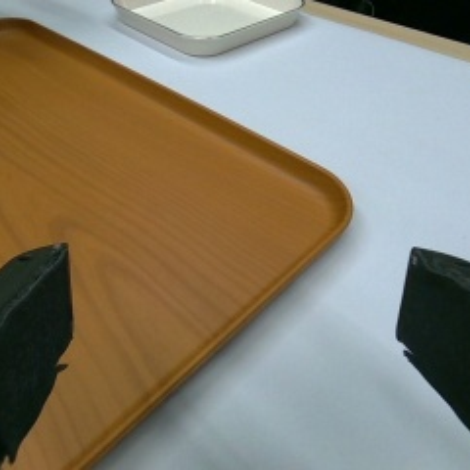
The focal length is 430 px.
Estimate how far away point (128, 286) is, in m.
0.20
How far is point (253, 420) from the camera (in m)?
0.16
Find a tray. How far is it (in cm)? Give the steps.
Position in the image: (204, 26)
Endpoints: (134, 27), (284, 27)
Apparent size = 284 - 134 = 150 px
Physical size ~ 14.2 cm
Distance from the camera = focal length * physical size / apparent size = 430 * 14.2 / 150 = 40.7 cm
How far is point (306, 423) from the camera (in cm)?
15.8
